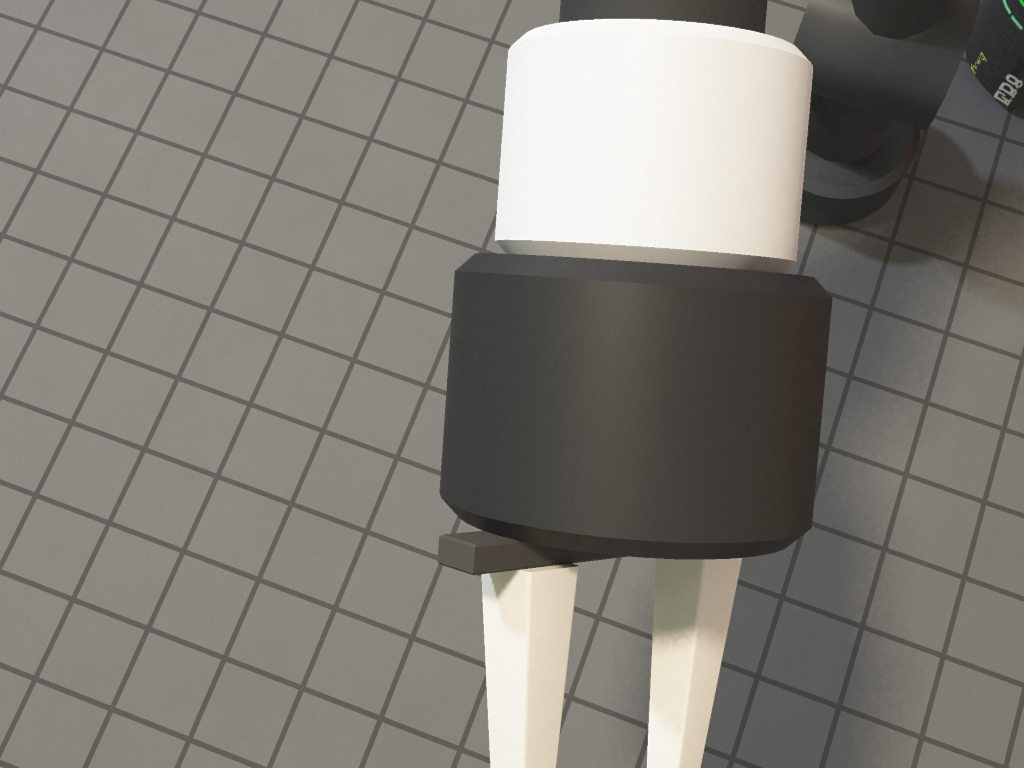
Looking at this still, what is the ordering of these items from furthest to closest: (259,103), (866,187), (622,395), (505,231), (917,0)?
(259,103)
(866,187)
(917,0)
(505,231)
(622,395)

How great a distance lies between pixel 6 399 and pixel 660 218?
0.42m

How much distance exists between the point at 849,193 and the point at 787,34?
0.349 ft

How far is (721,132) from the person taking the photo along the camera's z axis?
252mm

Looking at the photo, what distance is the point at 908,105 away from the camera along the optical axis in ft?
1.68

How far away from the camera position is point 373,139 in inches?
24.54

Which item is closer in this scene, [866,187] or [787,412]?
[787,412]

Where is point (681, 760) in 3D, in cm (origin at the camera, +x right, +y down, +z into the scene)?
(3.8, 8.5, 30.2)

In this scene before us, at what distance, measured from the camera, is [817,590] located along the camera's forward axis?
55.8cm

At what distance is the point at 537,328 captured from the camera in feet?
0.82

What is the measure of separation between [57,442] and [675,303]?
40.4 cm

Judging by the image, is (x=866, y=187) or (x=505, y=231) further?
(x=866, y=187)

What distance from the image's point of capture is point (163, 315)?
1.954ft

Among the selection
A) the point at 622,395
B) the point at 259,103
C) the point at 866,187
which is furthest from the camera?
the point at 259,103

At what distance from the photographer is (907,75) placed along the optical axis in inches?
19.85

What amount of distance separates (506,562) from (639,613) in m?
0.31

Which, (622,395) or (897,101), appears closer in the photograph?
(622,395)

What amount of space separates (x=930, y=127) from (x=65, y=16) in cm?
41.5

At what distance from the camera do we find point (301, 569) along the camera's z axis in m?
0.56

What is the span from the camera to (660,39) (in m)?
0.25

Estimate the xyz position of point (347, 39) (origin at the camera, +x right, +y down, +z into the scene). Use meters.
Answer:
(-0.079, -0.165, 0.640)

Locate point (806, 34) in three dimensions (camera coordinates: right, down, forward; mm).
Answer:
(112, -132, 507)

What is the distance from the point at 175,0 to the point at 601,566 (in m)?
0.34
